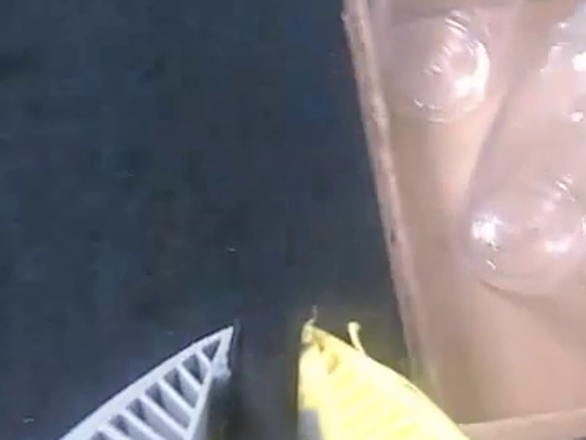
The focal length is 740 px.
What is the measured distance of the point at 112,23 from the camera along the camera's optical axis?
0.852 feet

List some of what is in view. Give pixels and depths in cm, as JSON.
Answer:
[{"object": "box wall", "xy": [379, 153], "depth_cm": 18.9}]

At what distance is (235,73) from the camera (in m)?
0.249

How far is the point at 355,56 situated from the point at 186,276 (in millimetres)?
86

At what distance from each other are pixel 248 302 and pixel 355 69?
8.4 centimetres

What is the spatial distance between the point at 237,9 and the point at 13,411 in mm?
146

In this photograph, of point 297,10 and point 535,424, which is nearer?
point 535,424

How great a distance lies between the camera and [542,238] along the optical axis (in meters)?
0.220

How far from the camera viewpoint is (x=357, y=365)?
4.71 inches

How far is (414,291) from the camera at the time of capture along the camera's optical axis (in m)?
0.175

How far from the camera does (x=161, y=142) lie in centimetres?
24.2

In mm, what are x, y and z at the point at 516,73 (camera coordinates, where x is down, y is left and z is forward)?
(-47, -72, 241)

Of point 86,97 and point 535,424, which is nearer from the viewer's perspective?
point 535,424

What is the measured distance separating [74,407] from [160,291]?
0.132ft

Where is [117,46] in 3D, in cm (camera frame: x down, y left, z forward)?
(-5.8, 5.9, 25.6)

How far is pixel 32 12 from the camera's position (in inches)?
10.37

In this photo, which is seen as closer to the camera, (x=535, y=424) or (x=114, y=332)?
(x=535, y=424)

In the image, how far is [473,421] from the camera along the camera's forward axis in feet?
0.663
